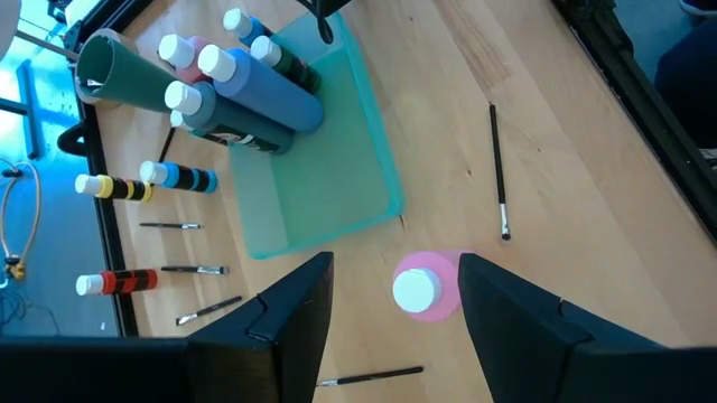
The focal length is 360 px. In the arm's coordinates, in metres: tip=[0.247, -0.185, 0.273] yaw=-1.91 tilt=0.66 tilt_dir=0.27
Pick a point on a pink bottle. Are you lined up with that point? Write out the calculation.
Pink bottle: pixel (424, 287)
Where the gripper would land, going straight down: (488, 269)
Gap right in the picture ≈ -0.024 m
Gap up in the picture ≈ -0.011 m
Picture right, in the arm's axes = (cos(yaw), sin(yaw)) = (cos(-1.91), sin(-1.91)) = (-0.333, -0.943)
Picture up, in the arm's axes = (-sin(yaw), cos(yaw)) = (0.943, -0.333)
Move = gap right × picture right + gap up × picture up = -0.024 × (-0.333, -0.943) + (-0.011) × (0.943, -0.333) = (-0.002, 0.026) m
New position = tip + move = (0.247, -0.185) + (-0.002, 0.026) = (0.245, -0.159) m
Length of the move = √((-0.002)² + 0.026²) = 0.026 m
Lined up (within 0.02 m)? 0.026 ≥ 0.02, so no
